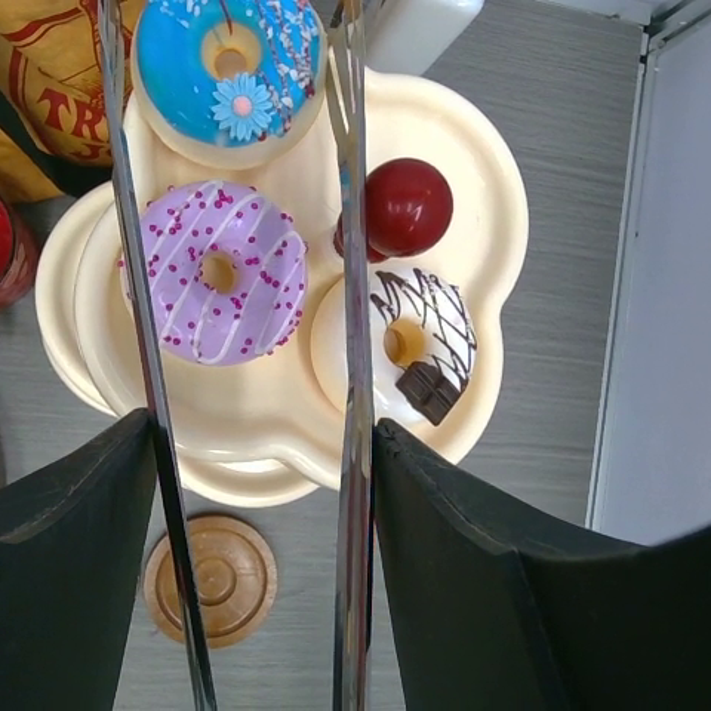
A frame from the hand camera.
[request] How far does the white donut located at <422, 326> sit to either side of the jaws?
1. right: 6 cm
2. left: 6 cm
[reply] 1
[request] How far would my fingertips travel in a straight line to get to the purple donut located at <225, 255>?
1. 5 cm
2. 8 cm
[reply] 2
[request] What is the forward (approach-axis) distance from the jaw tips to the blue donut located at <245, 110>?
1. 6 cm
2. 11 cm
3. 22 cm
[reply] 2
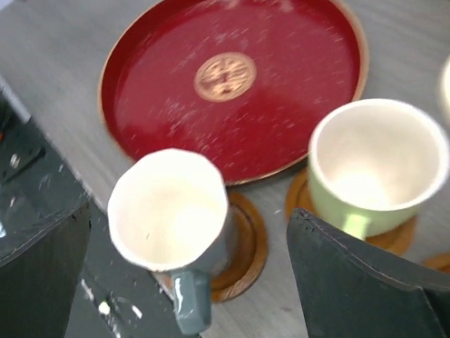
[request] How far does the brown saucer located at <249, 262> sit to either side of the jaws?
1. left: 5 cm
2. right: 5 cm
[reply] 2
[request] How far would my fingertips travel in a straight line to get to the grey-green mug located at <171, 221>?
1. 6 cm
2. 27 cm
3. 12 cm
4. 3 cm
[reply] 3
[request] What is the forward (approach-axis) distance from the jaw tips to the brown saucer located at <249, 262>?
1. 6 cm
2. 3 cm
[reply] 1
